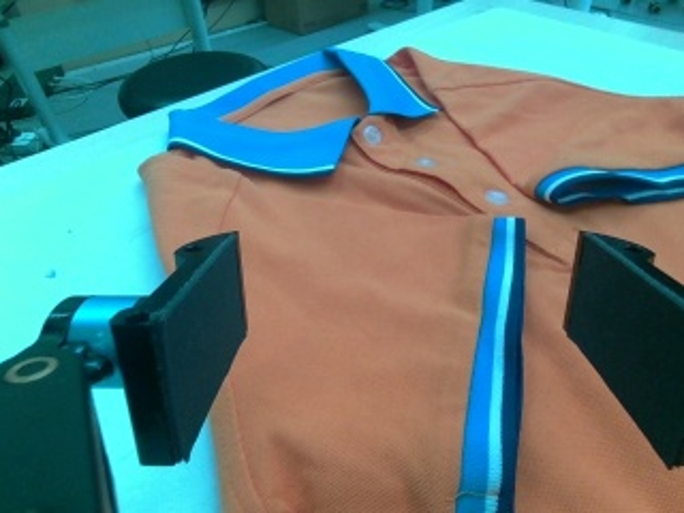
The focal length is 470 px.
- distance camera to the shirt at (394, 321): 7.9 in.
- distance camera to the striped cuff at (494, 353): 6.9 in.
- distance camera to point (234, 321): 4.0 in.
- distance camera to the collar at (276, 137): 12.0 in.
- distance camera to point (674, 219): 9.4 in.
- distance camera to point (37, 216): 10.7 in.
